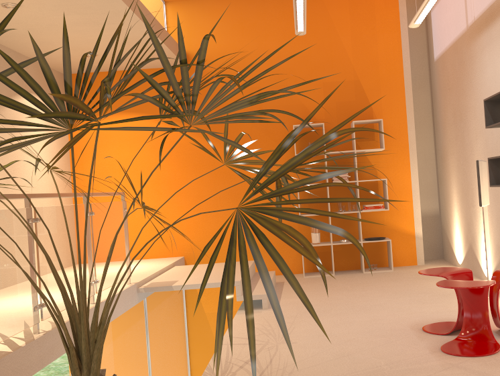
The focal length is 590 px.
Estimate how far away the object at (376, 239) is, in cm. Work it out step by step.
Endpoints: (363, 239), (385, 238)
Actual size ≈ 29.6 cm
Size in the image = √((385 − 363)² + (239 − 238)²) = 22 px
Depth = focal length × actual size / size in the image = 590 × 29.6 / 22 = 793.8 cm
